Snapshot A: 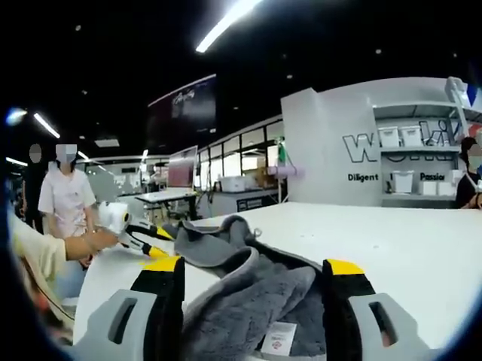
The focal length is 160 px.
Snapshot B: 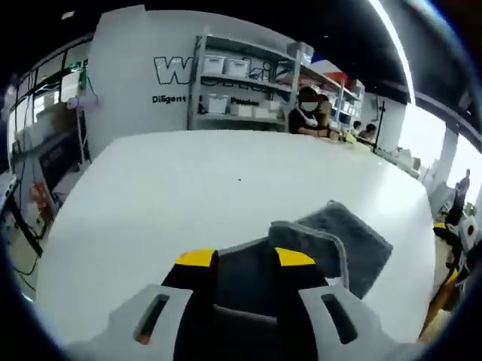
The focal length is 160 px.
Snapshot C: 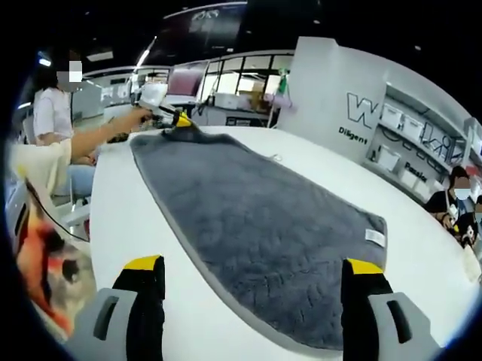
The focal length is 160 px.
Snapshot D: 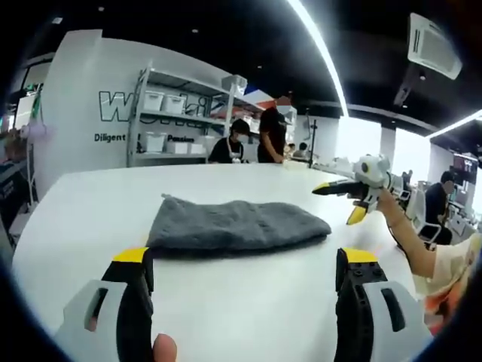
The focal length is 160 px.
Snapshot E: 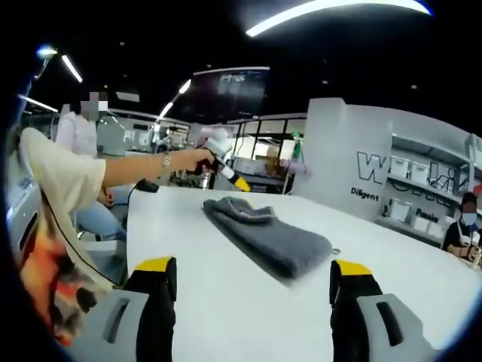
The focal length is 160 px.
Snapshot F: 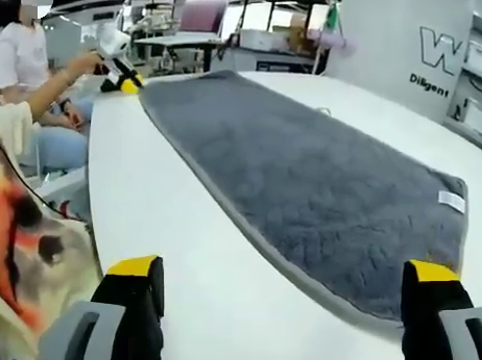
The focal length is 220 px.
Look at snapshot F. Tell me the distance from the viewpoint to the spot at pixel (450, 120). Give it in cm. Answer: 122.0 cm.
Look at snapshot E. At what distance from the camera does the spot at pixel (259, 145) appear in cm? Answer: 470.5 cm.
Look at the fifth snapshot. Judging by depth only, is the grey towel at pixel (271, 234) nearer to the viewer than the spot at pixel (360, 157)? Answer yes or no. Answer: Yes.
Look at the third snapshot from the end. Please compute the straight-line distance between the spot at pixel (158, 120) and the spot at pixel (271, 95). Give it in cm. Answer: 348.0 cm.
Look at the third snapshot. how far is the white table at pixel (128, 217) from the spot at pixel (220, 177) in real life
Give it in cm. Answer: 19.1 cm.
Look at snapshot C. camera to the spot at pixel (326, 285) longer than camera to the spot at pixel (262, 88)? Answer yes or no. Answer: No.
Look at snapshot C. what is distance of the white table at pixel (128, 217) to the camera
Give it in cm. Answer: 17.6 cm.
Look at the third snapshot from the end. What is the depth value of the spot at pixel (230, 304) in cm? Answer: 14.3 cm.
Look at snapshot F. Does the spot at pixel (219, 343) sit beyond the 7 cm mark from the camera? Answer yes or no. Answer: Yes.
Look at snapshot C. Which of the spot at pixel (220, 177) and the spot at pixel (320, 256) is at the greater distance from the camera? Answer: The spot at pixel (220, 177).
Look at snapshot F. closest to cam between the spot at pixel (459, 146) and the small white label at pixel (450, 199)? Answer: The small white label at pixel (450, 199).
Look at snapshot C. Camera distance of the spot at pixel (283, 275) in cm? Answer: 15.7 cm.
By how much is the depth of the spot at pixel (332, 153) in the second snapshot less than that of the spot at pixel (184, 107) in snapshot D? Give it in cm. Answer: 164.0 cm.
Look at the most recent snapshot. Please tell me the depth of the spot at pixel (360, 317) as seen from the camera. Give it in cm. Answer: 11.8 cm.
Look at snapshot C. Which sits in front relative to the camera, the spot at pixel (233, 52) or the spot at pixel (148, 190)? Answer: The spot at pixel (148, 190).
